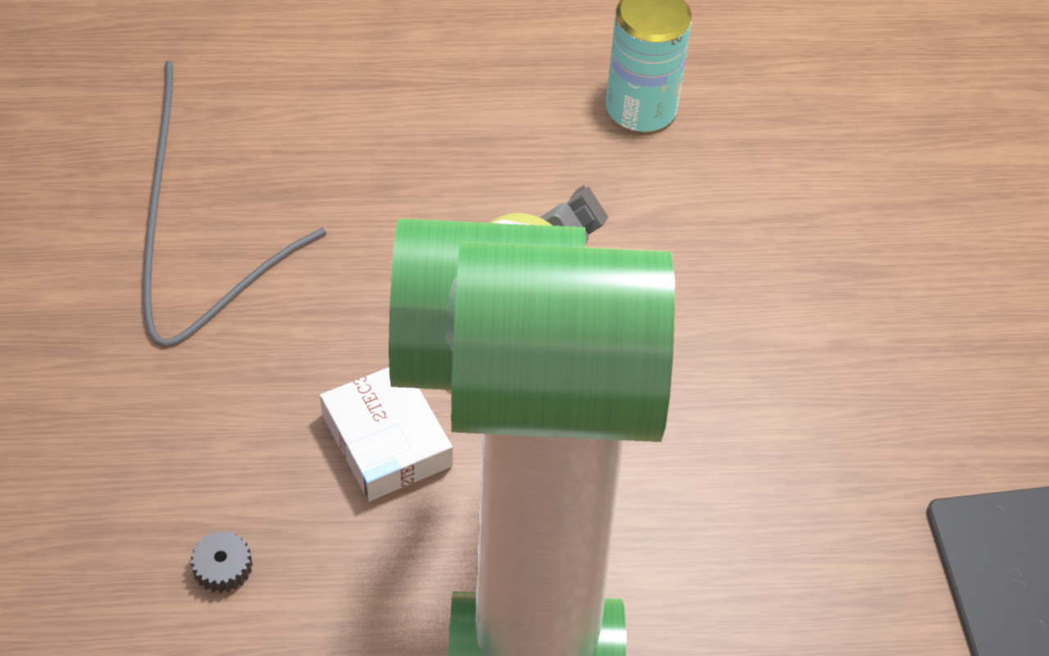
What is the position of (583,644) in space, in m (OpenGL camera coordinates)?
(0.034, -0.181, -0.997)

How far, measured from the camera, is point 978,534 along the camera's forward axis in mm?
1331

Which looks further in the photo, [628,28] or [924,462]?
[628,28]

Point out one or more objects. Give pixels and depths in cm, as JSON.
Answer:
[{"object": "can", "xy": [647, 62], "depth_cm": 149.9}]

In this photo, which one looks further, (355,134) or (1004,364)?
(355,134)

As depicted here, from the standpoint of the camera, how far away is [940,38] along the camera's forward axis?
1662 mm

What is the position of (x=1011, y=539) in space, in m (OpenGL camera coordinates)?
(0.373, -0.162, -1.330)

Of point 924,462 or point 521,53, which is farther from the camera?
point 521,53

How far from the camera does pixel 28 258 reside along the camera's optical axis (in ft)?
4.810

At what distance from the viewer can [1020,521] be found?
4.394ft

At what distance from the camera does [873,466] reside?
1377mm

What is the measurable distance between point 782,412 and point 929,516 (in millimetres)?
144

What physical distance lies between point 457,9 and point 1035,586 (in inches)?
29.86

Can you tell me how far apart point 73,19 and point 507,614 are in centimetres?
90.2

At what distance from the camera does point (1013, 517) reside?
4.400 ft

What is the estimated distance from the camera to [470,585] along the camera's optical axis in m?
1.303

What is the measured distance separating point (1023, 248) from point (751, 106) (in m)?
0.277

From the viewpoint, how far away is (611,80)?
1548 millimetres
